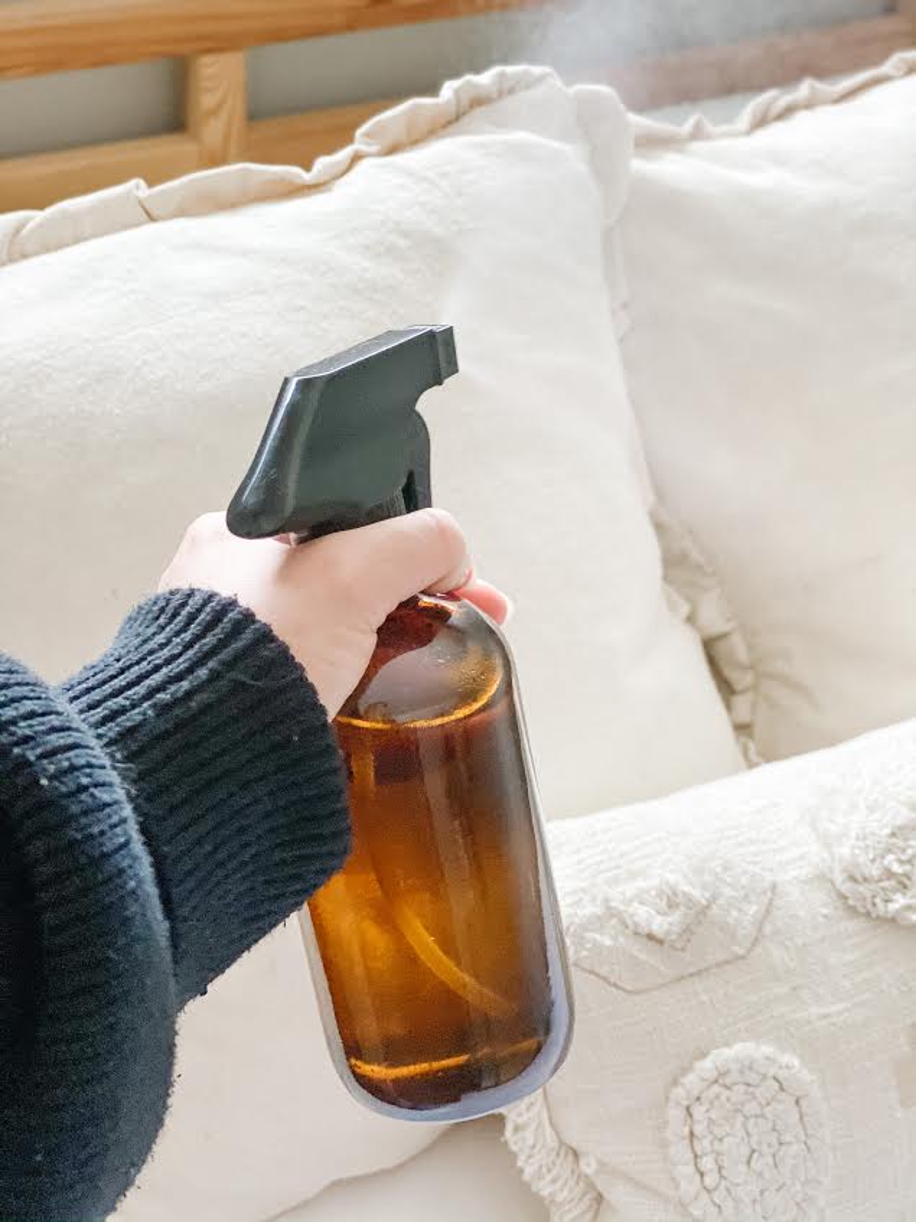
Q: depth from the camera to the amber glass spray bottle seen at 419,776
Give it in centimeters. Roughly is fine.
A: Roughly 63 cm from the viewpoint.
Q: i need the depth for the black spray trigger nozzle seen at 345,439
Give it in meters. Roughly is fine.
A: Its depth is about 0.60 m.
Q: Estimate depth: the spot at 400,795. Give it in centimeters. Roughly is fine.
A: Looks like 63 cm.
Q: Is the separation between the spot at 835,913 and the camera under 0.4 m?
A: No
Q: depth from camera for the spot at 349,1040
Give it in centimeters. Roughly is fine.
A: 67 cm, roughly.
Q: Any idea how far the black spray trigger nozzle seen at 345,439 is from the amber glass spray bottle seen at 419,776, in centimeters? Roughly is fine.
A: Approximately 10 cm.
